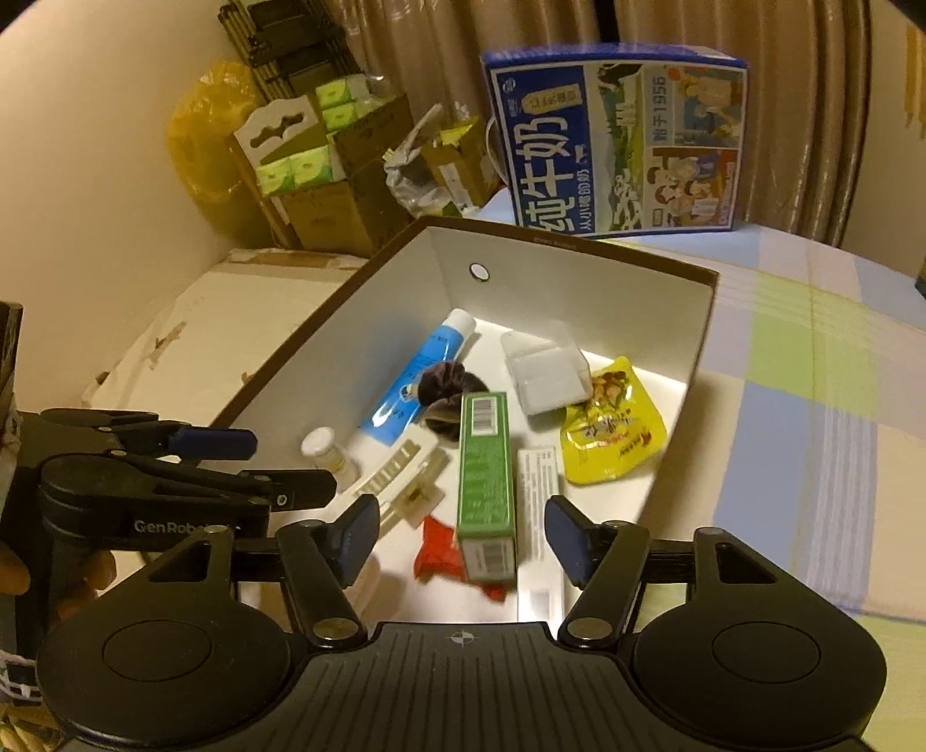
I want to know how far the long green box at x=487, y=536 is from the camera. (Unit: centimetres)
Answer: roughly 20.8 cm
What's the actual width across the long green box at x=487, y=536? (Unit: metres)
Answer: roughly 0.029 m
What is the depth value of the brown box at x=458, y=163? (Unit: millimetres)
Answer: roughly 909 mm
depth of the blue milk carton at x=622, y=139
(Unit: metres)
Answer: roughly 0.362 m
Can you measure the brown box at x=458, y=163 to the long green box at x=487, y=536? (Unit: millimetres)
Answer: roughly 937 mm
